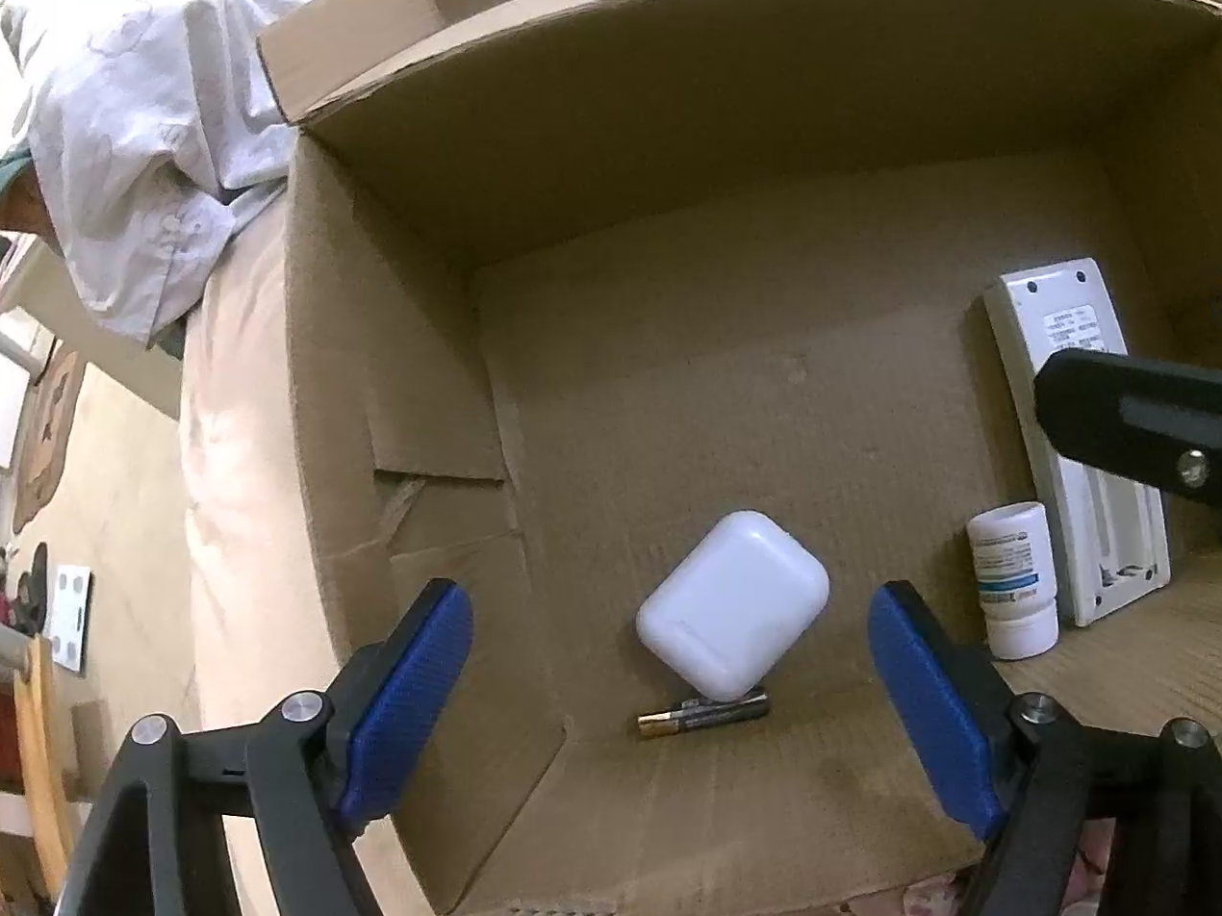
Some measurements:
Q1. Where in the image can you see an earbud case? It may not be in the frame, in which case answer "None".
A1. 732,603

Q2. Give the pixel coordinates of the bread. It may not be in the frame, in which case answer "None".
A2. None

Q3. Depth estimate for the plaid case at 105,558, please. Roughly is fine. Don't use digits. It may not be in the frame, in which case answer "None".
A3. None

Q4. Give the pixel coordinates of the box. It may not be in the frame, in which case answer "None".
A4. 774,173

